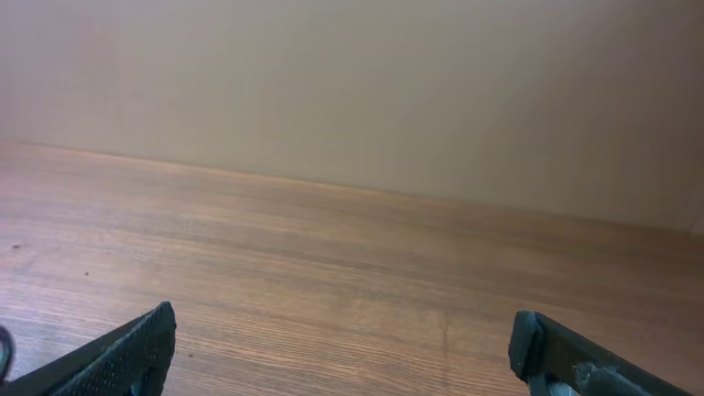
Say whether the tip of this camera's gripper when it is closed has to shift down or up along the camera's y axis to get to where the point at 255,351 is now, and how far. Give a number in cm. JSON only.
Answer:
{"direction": "down", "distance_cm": 9.9}

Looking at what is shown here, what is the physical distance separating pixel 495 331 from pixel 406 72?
1.277 ft

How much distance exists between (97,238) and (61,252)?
0.127 feet

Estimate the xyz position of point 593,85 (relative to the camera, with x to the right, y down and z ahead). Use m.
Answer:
(0.368, -0.168, 0.529)

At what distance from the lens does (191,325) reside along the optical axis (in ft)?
1.074

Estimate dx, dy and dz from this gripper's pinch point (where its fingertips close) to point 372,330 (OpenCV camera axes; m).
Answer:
(0.023, 0.093, 0.247)

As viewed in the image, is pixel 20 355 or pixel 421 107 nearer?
pixel 20 355

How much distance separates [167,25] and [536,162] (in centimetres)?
64.1

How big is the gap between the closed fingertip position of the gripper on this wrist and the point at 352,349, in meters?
0.247

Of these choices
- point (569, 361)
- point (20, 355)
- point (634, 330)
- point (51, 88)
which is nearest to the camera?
point (569, 361)

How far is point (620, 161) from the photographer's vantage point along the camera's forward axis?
0.570m

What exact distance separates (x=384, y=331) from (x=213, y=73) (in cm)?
49.2

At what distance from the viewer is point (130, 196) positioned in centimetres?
53.5

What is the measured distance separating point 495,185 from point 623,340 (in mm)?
305

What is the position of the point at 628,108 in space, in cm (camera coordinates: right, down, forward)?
(42.6, -13.5, 53.6)

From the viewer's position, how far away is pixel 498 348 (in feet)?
1.100

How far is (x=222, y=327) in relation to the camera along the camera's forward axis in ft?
1.077

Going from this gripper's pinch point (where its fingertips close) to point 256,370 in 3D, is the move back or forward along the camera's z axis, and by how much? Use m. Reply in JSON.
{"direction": "forward", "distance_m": 0.197}

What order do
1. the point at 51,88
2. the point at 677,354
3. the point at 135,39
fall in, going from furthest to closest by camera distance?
the point at 51,88 → the point at 135,39 → the point at 677,354

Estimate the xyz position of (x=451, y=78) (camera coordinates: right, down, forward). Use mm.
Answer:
(160, -184, 550)

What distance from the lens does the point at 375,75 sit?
22.13 inches

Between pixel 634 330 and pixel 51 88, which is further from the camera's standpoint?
pixel 51 88

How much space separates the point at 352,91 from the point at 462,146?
0.203m

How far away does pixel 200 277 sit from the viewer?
386mm

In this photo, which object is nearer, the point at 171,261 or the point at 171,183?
the point at 171,261

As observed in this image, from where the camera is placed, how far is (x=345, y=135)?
1.996 ft

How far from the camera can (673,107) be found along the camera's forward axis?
1.733 ft
